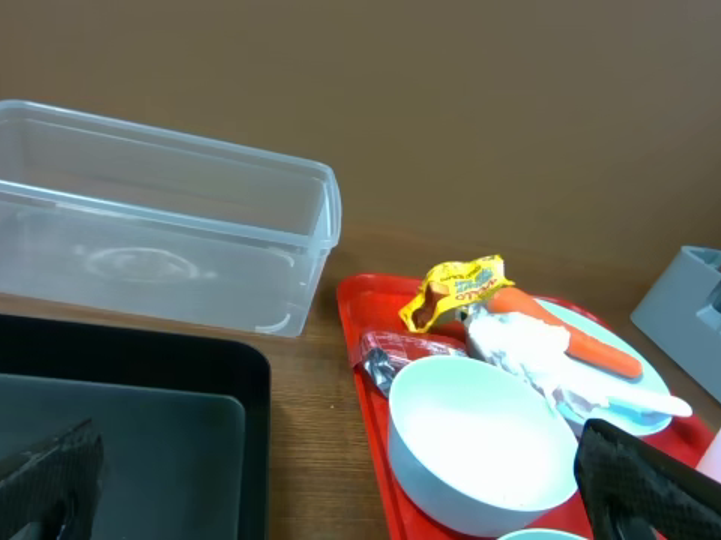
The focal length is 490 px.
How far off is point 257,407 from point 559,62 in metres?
0.522

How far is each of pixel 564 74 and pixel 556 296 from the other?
265 millimetres

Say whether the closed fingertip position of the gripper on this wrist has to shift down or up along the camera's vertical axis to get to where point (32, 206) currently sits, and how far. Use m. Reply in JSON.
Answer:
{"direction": "up", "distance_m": 0.076}

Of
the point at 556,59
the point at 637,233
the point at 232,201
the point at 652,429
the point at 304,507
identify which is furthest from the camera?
the point at 637,233

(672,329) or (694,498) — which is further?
(672,329)

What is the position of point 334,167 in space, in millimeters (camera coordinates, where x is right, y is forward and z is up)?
(-33, 601, 127)

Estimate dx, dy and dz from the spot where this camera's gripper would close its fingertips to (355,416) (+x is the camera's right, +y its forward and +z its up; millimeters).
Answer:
(0, 247, -69)

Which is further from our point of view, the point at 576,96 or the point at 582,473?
the point at 576,96

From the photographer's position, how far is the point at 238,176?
49.0cm

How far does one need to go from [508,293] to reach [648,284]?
0.355m

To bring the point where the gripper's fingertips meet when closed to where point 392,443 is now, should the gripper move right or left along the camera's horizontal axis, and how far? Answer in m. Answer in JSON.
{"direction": "right", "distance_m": 0.023}

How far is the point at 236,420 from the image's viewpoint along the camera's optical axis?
12.23 inches

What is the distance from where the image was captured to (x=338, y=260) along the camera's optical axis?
536mm

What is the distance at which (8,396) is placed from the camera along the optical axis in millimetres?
279

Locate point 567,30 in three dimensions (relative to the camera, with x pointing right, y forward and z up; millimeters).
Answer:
(235, 559, 273)

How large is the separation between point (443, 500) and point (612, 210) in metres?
0.569

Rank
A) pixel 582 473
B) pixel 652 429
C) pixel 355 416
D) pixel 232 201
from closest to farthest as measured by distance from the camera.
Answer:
pixel 582 473
pixel 355 416
pixel 652 429
pixel 232 201

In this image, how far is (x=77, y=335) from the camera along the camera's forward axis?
0.956 ft

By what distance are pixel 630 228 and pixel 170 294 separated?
64.1 cm

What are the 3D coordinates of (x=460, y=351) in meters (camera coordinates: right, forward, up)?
(0.078, 0.384, -0.064)

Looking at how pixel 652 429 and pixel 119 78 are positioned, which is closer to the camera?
pixel 652 429

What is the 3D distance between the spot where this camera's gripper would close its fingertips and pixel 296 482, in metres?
0.213

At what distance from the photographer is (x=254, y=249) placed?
0.345 metres

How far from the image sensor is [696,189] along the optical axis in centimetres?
69.5

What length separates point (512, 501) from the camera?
0.947 ft

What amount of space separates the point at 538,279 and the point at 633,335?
4.84 inches

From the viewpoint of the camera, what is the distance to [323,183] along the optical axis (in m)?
0.490
